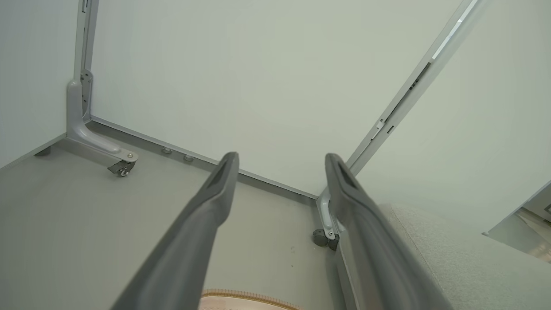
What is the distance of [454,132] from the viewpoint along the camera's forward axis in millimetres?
821

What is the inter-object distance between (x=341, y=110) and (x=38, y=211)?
917mm

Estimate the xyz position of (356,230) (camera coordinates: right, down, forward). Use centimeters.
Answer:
(2.7, 2.5, 7.2)

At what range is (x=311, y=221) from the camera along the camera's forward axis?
3.056 feet

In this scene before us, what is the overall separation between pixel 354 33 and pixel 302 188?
1.995ft

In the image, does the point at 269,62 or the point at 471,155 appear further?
the point at 471,155

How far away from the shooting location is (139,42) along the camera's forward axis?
2.034ft

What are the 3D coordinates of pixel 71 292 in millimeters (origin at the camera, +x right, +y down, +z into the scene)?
(-427, 288, 430)

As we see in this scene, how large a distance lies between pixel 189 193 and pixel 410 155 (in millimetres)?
872

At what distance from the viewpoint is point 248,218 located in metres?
0.794

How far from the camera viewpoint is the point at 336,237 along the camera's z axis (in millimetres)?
832

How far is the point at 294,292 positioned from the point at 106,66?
2.970 ft

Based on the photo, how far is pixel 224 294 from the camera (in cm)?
41.9

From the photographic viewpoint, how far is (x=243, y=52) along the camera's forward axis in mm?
650

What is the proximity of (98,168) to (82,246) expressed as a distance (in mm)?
272

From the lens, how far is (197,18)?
596 mm

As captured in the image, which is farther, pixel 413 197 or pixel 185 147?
pixel 413 197

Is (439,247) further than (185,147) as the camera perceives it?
No

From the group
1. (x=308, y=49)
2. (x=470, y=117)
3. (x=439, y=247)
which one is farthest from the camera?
(x=470, y=117)

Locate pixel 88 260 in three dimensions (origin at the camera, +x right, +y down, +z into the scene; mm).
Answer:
(-434, 246, 488)

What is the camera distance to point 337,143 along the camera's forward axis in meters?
0.833

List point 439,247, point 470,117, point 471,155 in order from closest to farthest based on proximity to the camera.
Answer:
point 439,247 → point 470,117 → point 471,155

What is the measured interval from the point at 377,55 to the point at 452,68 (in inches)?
10.73
